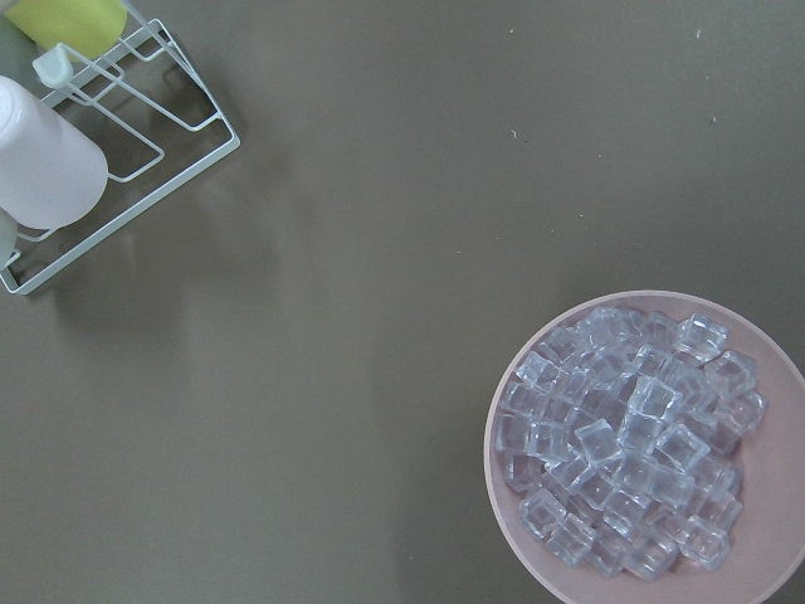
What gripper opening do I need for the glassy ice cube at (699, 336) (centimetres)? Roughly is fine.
Around 3 centimetres, I'd say.
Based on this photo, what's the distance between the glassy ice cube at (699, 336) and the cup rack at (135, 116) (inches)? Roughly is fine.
Best guess: 19 inches.
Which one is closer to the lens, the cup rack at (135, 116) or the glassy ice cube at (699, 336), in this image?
That would be the glassy ice cube.
